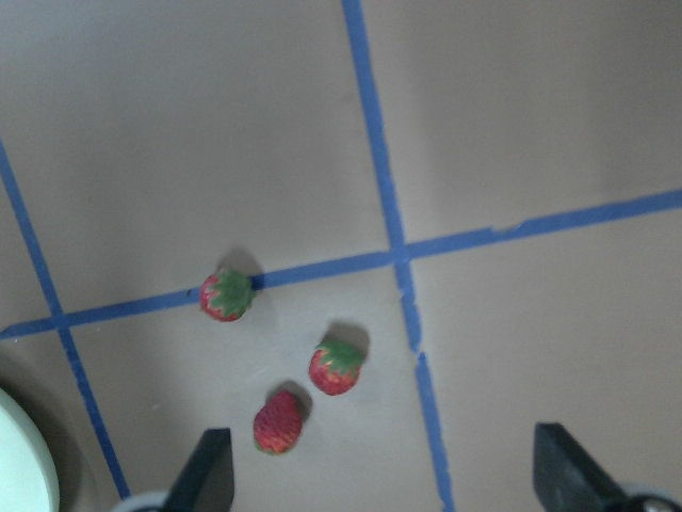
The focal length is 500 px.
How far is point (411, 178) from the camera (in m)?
0.28
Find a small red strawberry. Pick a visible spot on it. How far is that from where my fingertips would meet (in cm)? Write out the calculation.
Where the fingertips would meet: pixel (379, 436), depth ≈ 16.0 cm
Small red strawberry: pixel (226, 296), depth ≈ 28.6 cm
Forward = object depth − fingertip depth = 28.6 − 16.0 = 12.6 cm
Right of the fingertips ≈ -7.9 cm
Down from the fingertips ≈ -3.6 cm
Distance = √(forward² + right² + down²) = √(12.6² + (-7.9)² + (-3.6)²) = 15.3 cm
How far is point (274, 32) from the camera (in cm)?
27.0
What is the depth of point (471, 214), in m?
0.28
